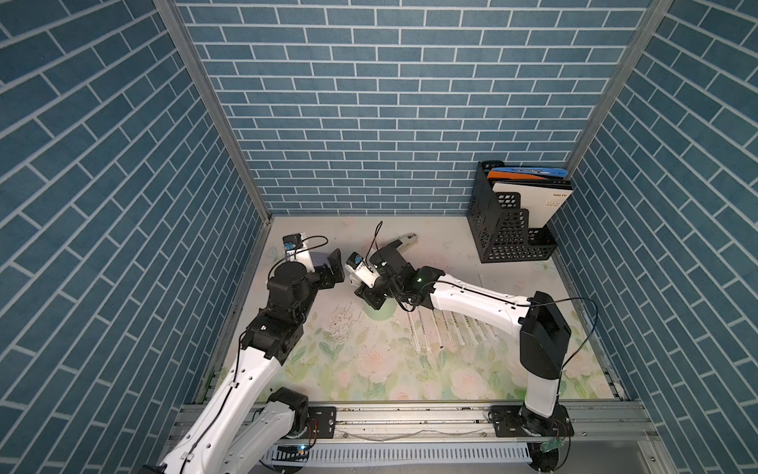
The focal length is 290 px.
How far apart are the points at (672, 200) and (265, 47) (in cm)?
110.6
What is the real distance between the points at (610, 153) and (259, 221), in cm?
130.7
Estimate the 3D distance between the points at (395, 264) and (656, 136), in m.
0.74
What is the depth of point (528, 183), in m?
0.93
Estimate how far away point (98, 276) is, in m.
0.55
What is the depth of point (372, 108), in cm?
91.9
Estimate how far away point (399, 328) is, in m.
0.92
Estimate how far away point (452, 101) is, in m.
0.90
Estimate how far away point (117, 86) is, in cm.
60.1
